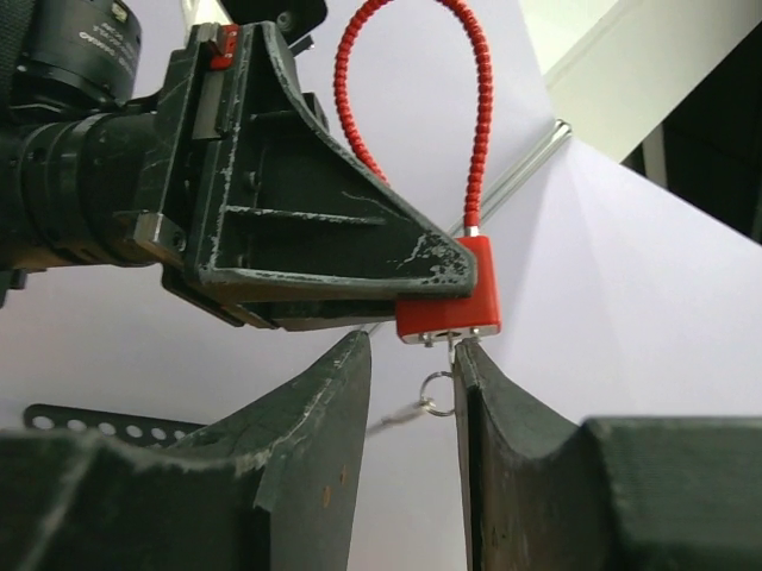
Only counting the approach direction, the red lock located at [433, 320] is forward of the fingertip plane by 0.5 in.
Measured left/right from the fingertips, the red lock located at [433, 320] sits 0.3 in right.
